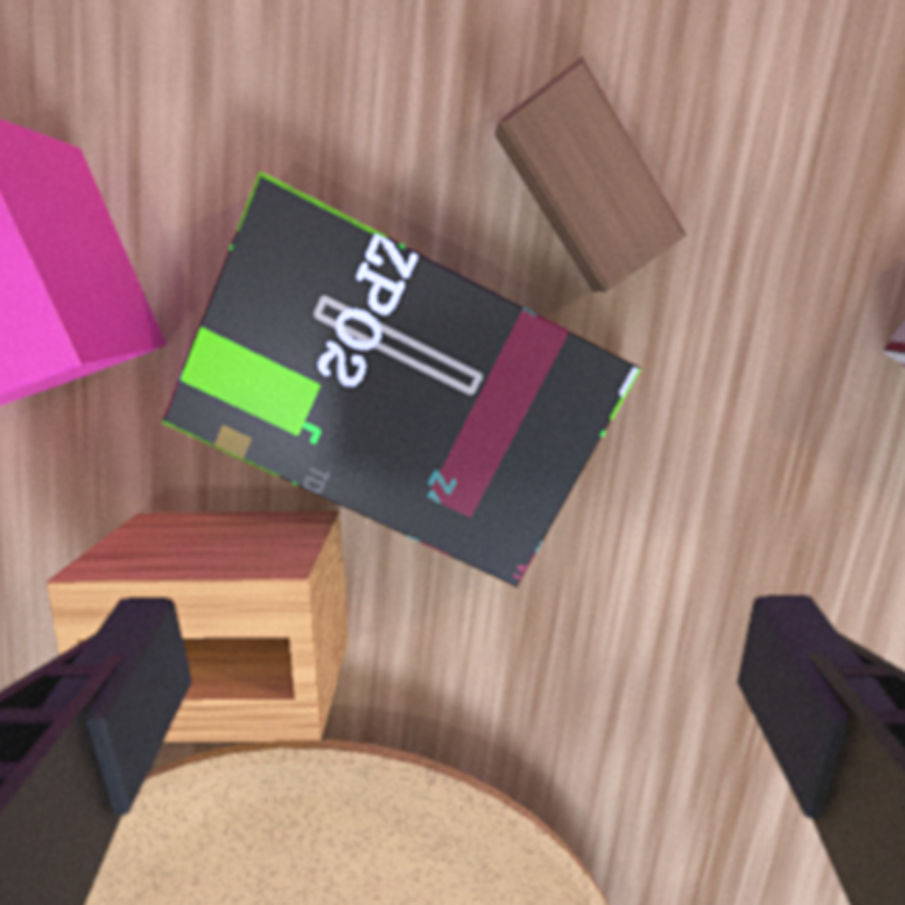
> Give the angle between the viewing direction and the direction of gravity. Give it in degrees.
13
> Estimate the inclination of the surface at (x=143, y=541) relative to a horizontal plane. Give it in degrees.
90
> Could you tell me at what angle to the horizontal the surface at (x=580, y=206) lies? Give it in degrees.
0
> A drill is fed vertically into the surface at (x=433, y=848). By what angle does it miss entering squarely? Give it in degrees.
0
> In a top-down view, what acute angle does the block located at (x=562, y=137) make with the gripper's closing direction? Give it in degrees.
56
